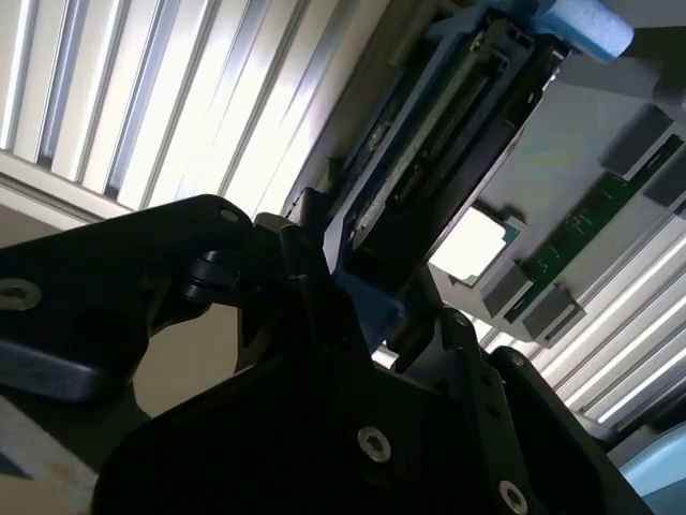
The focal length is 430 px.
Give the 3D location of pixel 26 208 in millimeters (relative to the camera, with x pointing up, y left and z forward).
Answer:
(30, 203, 271)

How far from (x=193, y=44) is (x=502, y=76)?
189 mm

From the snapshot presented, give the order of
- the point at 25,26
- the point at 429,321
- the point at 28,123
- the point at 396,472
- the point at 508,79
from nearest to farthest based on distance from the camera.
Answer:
the point at 396,472 → the point at 508,79 → the point at 429,321 → the point at 25,26 → the point at 28,123

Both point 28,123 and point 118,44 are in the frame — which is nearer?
point 118,44

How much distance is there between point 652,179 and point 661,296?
118 mm

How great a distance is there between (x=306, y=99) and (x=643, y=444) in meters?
0.360

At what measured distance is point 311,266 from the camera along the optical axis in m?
0.105

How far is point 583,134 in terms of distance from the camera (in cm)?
23.7

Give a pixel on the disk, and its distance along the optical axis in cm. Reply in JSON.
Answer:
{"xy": [430, 138], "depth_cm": 9.9}

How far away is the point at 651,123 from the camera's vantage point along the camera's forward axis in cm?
22.4

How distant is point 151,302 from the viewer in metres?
0.085

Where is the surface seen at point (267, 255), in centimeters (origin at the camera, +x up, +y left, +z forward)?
(0.0, 1.8, 10.6)

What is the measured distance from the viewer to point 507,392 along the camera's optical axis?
10.6cm

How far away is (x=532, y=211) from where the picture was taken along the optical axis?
0.852 ft

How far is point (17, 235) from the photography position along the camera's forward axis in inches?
10.63

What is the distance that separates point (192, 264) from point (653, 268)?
1.012 ft

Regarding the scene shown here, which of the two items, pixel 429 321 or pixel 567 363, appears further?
pixel 567 363

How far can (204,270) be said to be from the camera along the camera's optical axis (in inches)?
3.85
